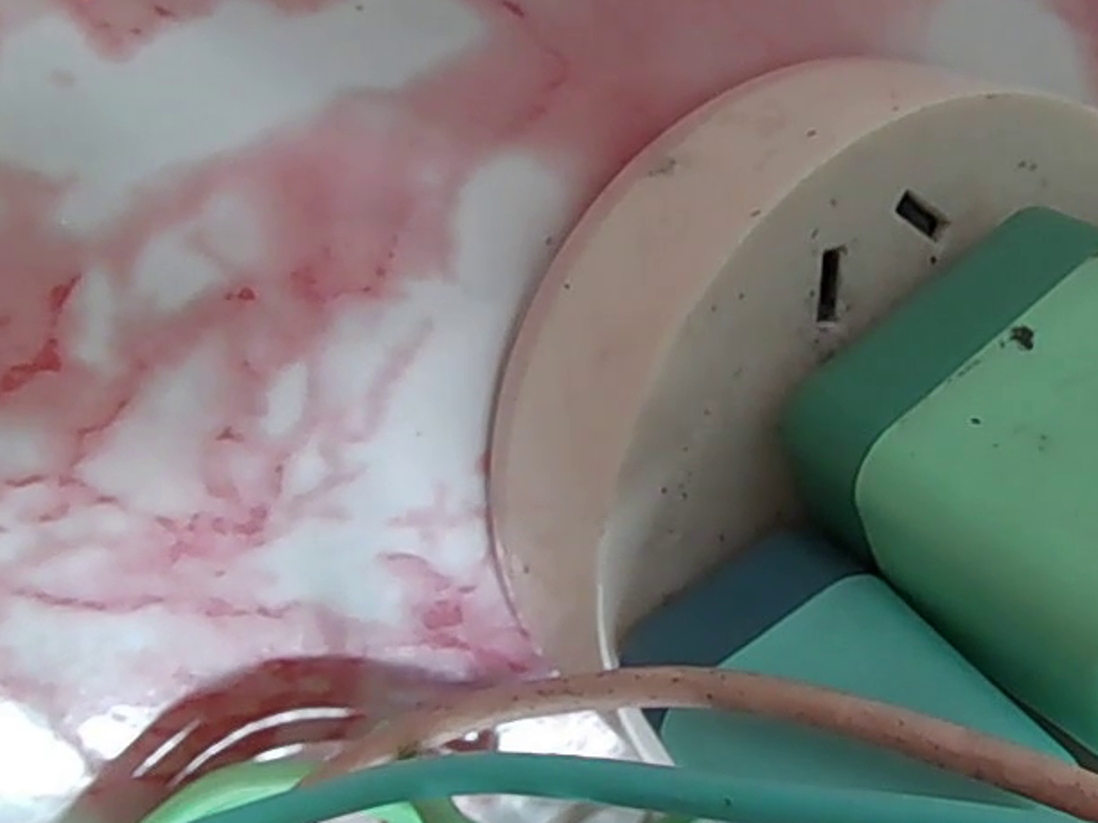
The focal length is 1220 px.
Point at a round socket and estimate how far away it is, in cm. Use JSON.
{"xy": [698, 311], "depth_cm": 11.8}
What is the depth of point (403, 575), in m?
0.140
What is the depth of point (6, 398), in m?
0.111
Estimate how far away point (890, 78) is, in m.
0.133
